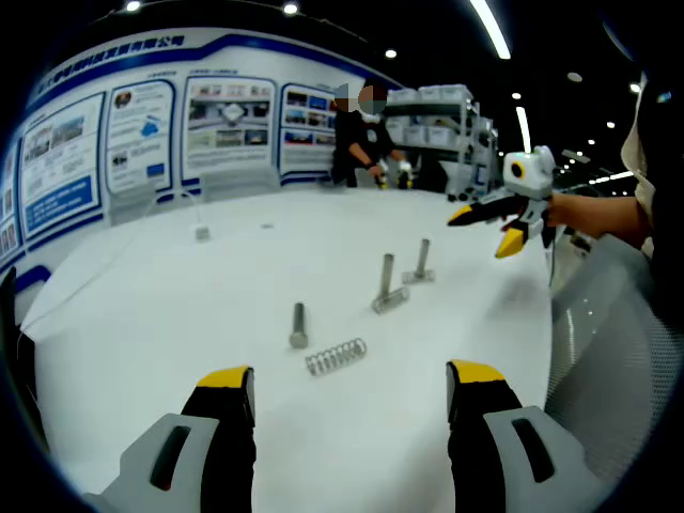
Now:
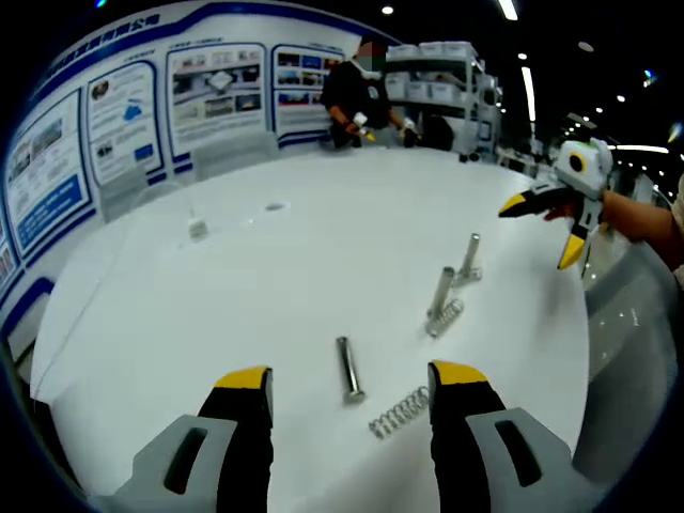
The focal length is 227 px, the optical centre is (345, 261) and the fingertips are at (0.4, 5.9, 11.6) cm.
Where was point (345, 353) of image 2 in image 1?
[299, 312]
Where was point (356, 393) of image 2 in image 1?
[299, 335]
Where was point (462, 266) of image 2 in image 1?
[415, 268]
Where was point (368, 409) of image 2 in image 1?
[308, 351]
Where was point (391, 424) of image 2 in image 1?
[325, 364]
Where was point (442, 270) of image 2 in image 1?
[384, 257]
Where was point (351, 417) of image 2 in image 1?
[293, 356]
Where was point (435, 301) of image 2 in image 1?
[381, 284]
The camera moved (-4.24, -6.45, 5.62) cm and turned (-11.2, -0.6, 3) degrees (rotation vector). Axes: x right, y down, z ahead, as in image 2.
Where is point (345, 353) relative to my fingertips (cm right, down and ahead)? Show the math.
Match in image 1: (299, 312)
Lens distortion: small
With the camera's turn undone = (299, 312) rotated by (11.2, 0.6, -3) degrees = (304, 269)
Parallax in y = 269 - 353 = -84 px
Pixels from centre = 269 - 261 = 8 px
Depth = (focal length · move down - pixels from centre · move ahead) / parallax = (227 · (-6.45) - 8 · 5.62) / (-84) = (-1464.15 - 44.96) / (-84) = -1509.11 / (-84) = 18.0 cm
Right of the camera ≈ 0.0 cm
Down from the camera ≈ 7.7 cm
Offset = (right, down, depth) - fingertips = (0.0, 7.7, 18.0) - (0.4, 5.9, 11.6) = (-0.4, 1.8, 6.4) cm
Between the fingers? no
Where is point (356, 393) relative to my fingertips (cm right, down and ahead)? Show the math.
Match in image 1: (299, 335)
Lens distortion: too large to triangulate
Depth ≈ 14.2 cm
Right of the camera ≈ 0.8 cm
Down from the camera ≈ 9.4 cm
Offset = (right, down, depth) - fingertips = (0.8, 9.4, 14.2) - (0.4, 5.9, 11.6) = (0.4, 3.5, 2.6) cm
Between the fingers? no
